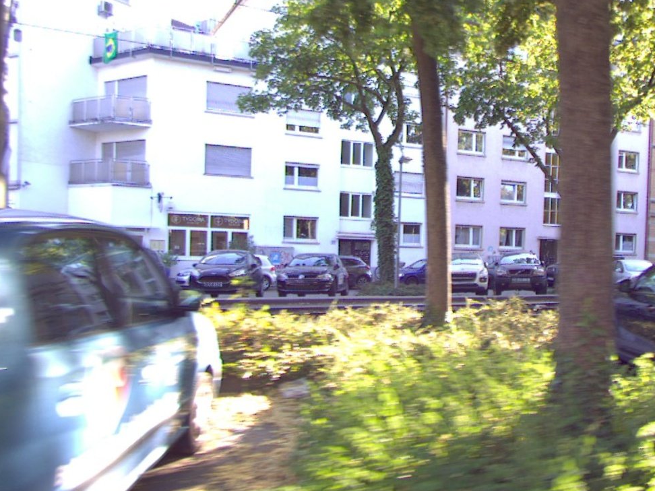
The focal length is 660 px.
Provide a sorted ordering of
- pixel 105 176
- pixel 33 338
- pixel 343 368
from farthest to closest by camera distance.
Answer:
pixel 105 176, pixel 343 368, pixel 33 338

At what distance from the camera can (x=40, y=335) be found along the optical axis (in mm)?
2778

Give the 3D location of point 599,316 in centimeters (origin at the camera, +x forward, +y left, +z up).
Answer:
(330, -140, -35)

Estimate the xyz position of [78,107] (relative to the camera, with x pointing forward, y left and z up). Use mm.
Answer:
(34210, 12135, 6522)

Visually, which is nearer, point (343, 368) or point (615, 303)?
point (615, 303)

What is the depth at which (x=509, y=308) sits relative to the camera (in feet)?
38.0

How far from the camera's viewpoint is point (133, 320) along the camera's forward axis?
365cm

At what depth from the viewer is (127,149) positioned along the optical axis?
111 ft

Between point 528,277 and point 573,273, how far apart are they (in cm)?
2058

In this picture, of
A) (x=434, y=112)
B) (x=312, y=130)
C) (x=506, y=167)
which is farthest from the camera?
(x=506, y=167)

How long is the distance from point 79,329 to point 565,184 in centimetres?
243

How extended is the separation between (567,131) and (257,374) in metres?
4.09

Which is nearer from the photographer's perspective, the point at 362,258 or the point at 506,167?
the point at 362,258

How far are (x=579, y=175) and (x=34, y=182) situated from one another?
108 ft

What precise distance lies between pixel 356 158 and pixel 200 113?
874cm

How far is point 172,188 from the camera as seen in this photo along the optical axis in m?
33.2

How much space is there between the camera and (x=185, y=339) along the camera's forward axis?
424 centimetres

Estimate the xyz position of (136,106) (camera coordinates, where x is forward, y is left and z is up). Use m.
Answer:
(32.74, 8.98, 6.33)

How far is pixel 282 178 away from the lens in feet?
116

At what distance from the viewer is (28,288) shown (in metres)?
2.94

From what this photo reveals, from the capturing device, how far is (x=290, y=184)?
35349 mm

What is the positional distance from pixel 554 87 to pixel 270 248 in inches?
1237

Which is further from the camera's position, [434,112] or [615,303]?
[434,112]
